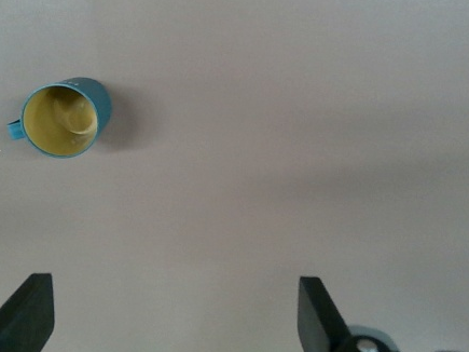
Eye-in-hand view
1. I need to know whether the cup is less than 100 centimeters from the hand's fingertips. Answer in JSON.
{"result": true}
